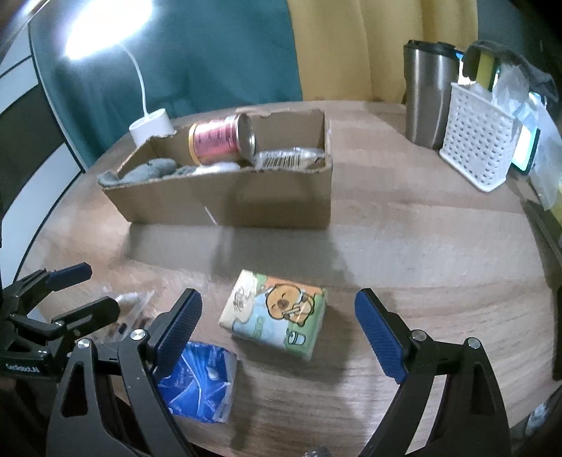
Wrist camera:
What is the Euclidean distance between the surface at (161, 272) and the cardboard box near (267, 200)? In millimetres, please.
129

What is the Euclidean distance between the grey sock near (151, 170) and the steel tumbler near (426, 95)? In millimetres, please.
378

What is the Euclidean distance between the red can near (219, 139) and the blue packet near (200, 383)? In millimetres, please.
220

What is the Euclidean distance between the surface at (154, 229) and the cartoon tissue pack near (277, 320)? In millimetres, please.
195

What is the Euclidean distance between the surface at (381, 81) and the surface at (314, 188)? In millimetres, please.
421

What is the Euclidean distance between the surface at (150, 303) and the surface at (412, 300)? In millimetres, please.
228

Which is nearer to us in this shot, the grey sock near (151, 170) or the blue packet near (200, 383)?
blue packet

